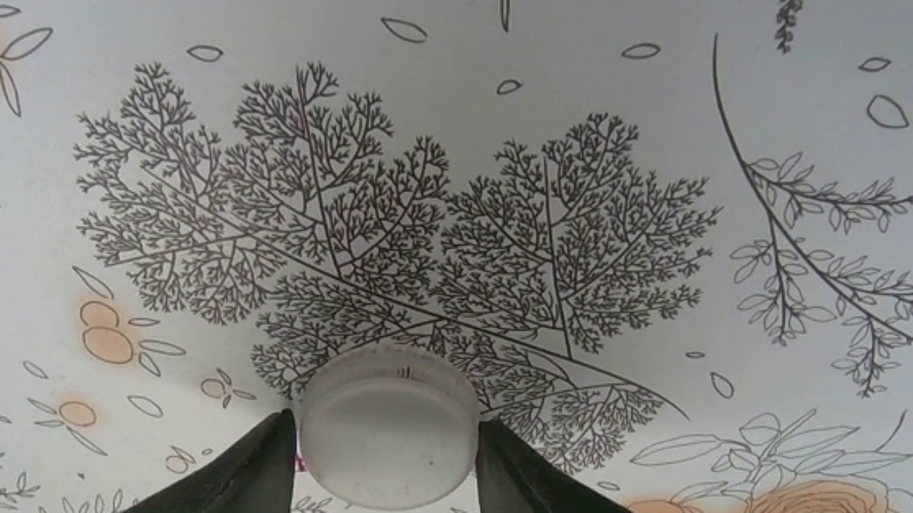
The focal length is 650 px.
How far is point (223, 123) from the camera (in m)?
0.113
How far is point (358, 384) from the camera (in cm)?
13.3
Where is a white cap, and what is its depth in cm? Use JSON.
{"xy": [389, 422], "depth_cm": 13.4}
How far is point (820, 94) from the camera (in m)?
0.106
